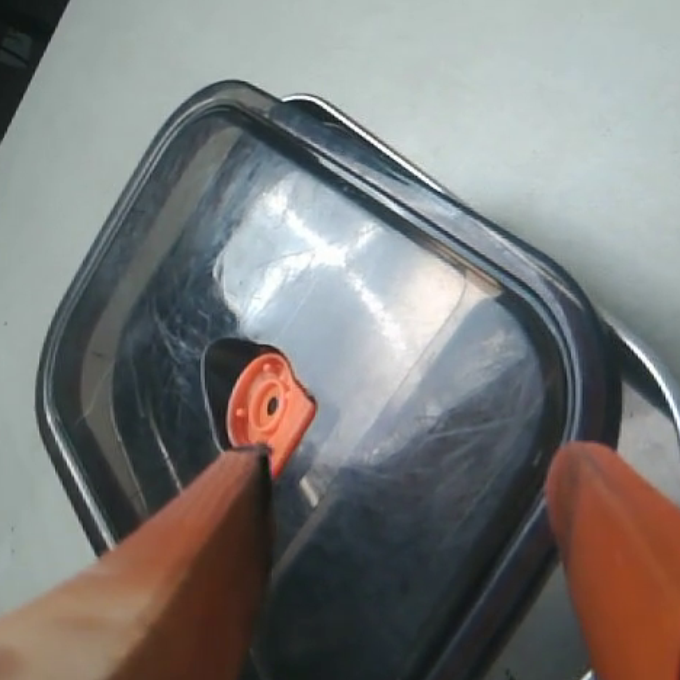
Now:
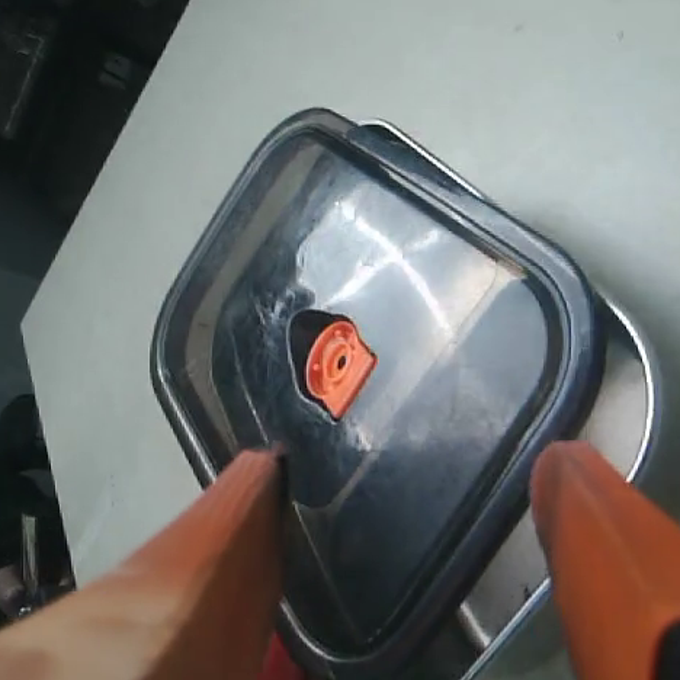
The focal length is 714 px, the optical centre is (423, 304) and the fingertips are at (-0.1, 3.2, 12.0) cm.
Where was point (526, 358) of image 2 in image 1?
[514, 395]
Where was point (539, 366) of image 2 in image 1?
[534, 409]
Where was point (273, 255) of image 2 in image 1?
[183, 266]
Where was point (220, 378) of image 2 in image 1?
[122, 423]
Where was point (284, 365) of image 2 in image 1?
[198, 410]
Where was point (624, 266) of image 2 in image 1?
[612, 275]
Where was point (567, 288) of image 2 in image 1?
[560, 308]
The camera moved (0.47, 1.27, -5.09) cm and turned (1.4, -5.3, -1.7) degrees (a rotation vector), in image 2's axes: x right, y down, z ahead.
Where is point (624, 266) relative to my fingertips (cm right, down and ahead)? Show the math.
Match in image 1: (612, 275)
Lens distortion: small
With the camera's turn undone = (612, 275) rotated by (-1.4, 5.3, 1.7) degrees = (685, 299)
Disparity in x = 685 - 624 = 61 px
Pixels from centre = 685 - 423 = 262 px
Depth = (focal length * move right - pixels from centre * move ahead) / disparity = (714 * 0.47 - 262 * (-5.09)) / 61 = (335.58 - (-1333.58)) / 61 = 1669.16 / 61 = 27.4 cm
Right of the camera = (x - centre x) * depth / focal length = (624 - 423) * 27.4 / 714 = 7.7 cm
Down from the camera = (y - centre y) * depth / focal length = (266 - 304) * 27.4 / 714 = -1.5 cm
From the fingertips = (right, down, depth) - fingertips = (7.7, -1.5, 27.4) - (-0.1, 3.2, 12.0) = (7.8, -4.7, 15.4) cm
Between the fingers? no
